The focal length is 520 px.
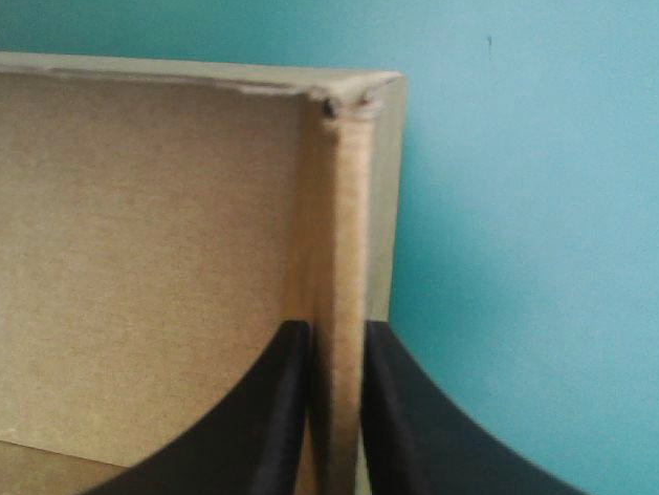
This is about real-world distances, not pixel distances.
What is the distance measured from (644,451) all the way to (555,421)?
3.5 centimetres

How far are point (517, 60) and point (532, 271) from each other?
0.276ft

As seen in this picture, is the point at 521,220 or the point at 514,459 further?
the point at 521,220

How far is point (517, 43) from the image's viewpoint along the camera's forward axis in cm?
20.3

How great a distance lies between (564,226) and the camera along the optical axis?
206 millimetres

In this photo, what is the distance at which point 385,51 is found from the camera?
0.696 feet

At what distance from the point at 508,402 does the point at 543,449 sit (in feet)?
0.074

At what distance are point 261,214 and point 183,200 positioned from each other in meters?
0.032

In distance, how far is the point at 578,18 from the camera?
0.199 meters

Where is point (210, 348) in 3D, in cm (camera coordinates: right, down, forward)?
(-4.9, 4.1, 21.6)

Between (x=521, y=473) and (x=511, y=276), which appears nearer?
(x=521, y=473)

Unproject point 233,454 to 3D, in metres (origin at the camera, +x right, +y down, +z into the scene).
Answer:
(-0.013, 0.027, 0.070)

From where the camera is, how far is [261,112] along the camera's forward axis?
192 millimetres

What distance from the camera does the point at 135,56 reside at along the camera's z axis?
0.231 metres

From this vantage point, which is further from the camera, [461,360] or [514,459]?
[461,360]

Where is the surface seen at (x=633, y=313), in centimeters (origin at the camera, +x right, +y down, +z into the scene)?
(11.8, 2.5, 20.4)

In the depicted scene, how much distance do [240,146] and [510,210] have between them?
11.0 centimetres

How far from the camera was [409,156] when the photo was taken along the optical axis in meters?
0.214

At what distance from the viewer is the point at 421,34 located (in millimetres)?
209

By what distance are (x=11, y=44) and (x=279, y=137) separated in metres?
0.150

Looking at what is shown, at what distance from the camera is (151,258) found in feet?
0.695
